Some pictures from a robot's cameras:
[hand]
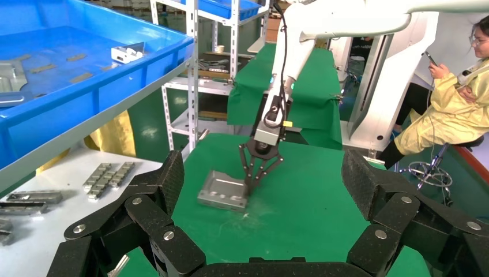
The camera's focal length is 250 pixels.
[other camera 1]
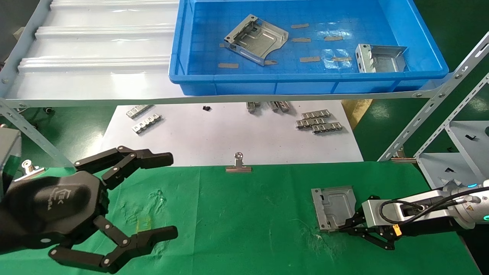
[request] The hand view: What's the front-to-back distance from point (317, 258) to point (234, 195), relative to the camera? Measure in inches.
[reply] 3.9
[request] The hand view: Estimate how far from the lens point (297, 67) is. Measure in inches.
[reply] 21.9
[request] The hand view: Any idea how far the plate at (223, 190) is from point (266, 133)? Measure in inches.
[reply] 6.5
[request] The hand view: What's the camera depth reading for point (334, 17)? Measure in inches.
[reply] 20.1
